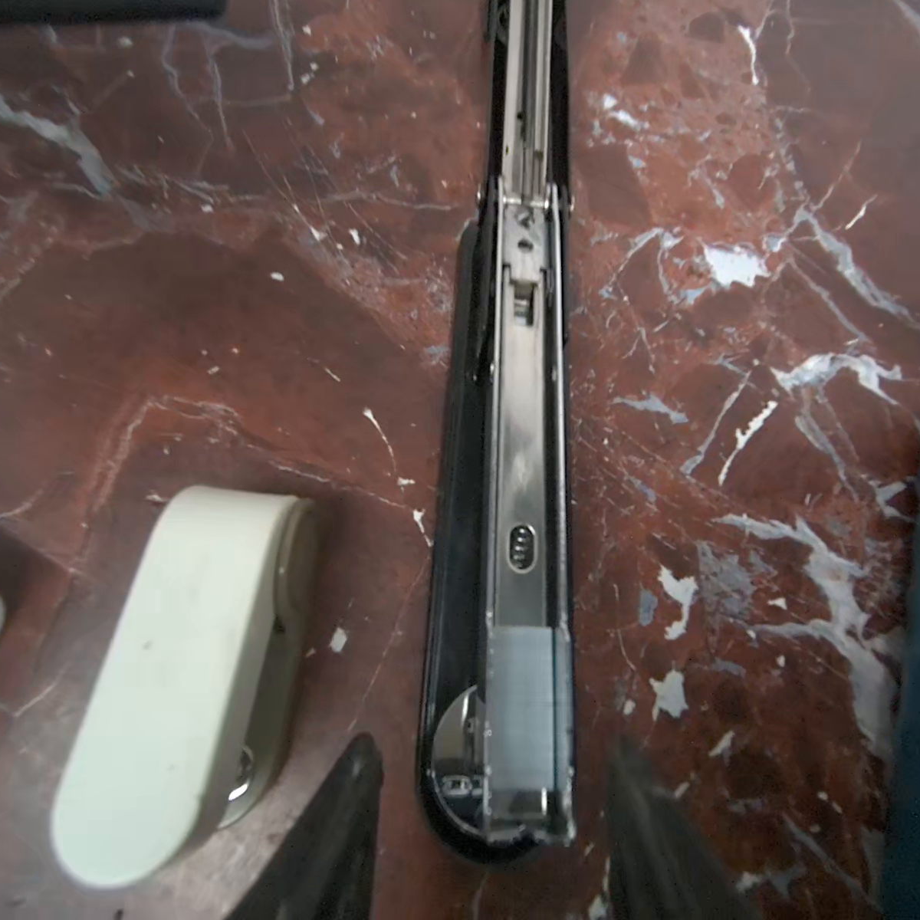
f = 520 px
Operator: Is the cream small stapler at (185, 730) on the left or right of the gripper as seen in the photo? Tell me briefly.
Robot: Left, judging by the image.
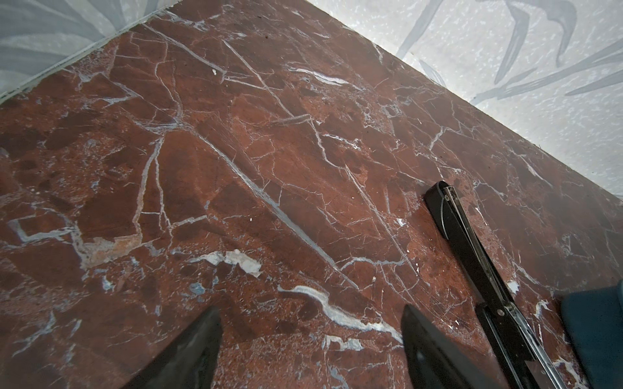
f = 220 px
Operator: Is the long black stapler on the left or right of the gripper as seen in the photo? Tell me briefly.
Robot: Right, judging by the image.
